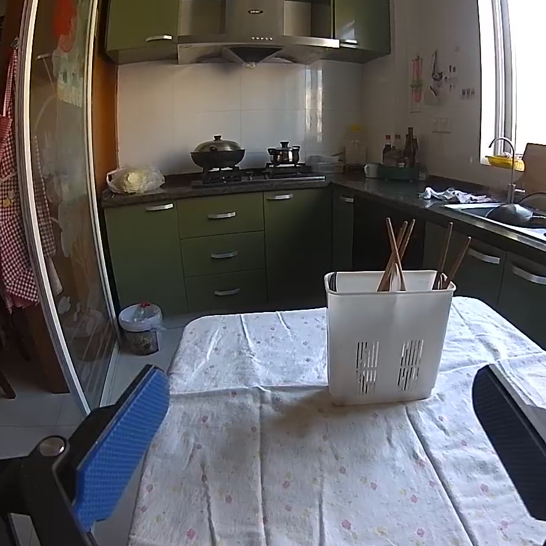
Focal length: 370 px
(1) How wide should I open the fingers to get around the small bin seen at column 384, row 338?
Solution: Around 5.4 inches
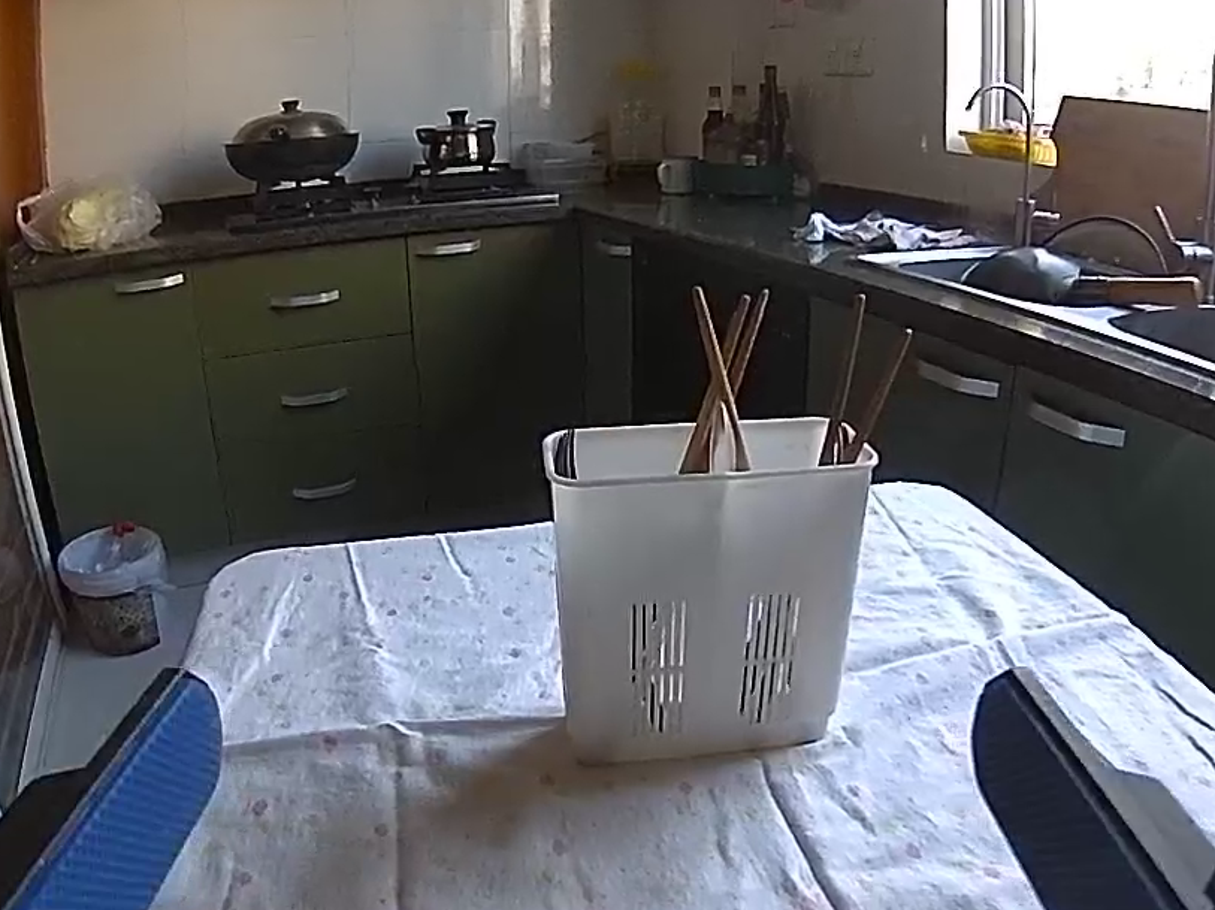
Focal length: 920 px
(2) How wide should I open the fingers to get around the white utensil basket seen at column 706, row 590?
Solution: Around 5.4 inches
